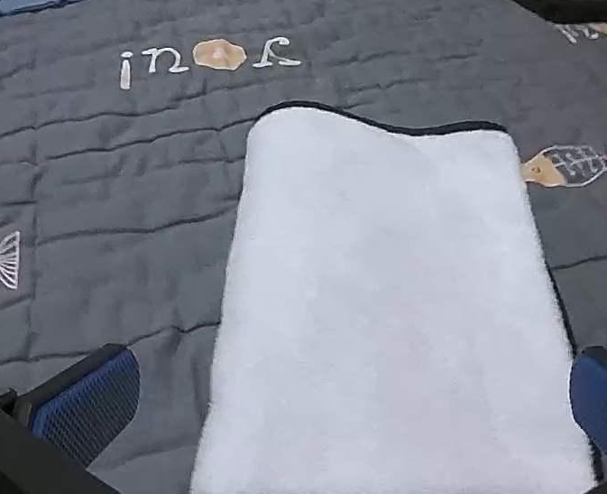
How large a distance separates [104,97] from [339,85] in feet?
0.78

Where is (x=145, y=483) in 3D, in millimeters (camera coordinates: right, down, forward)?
(-89, 132, 354)

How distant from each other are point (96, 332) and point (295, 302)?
0.14m

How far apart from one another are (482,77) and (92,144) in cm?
41.6

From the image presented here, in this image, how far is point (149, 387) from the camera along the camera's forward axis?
0.40 m

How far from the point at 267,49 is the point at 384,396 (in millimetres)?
474

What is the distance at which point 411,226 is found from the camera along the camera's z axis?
1.466 feet

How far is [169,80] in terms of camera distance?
65.2cm

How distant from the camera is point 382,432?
1.125 feet

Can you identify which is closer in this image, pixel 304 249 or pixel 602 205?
pixel 304 249

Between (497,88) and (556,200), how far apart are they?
18.5cm

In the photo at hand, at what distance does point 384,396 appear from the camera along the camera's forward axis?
0.36 meters

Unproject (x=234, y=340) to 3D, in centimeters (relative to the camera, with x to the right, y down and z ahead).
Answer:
(-3.8, 5.2, 37.1)

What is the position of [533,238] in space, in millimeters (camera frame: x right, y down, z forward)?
(160, -4, 452)

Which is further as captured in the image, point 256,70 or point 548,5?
point 548,5

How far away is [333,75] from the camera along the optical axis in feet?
2.25

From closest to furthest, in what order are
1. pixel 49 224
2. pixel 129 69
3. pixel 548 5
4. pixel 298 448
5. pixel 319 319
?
pixel 298 448
pixel 319 319
pixel 49 224
pixel 129 69
pixel 548 5

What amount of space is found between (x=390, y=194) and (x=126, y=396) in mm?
349

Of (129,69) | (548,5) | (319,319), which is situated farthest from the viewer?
(548,5)

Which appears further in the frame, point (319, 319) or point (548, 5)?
point (548, 5)

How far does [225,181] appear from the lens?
1.802 ft

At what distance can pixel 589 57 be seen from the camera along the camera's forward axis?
770 millimetres

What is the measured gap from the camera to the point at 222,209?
1.718 feet
